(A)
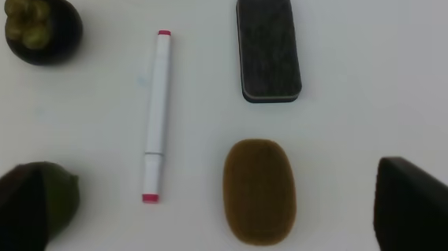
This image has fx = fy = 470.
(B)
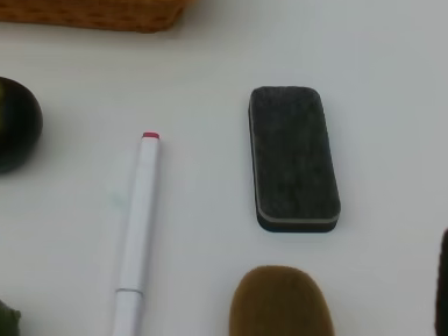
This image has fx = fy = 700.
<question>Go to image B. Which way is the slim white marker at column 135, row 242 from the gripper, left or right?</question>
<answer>Left.</answer>
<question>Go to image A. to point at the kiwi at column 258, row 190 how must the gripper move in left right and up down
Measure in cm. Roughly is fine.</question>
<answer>Right: 4 cm / down: 14 cm.</answer>
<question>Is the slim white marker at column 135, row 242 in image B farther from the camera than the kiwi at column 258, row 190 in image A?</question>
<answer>Yep.</answer>
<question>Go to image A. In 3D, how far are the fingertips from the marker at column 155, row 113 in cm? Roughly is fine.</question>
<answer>Around 28 cm.</answer>
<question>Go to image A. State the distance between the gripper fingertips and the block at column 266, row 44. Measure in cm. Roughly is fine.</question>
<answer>Around 31 cm.</answer>
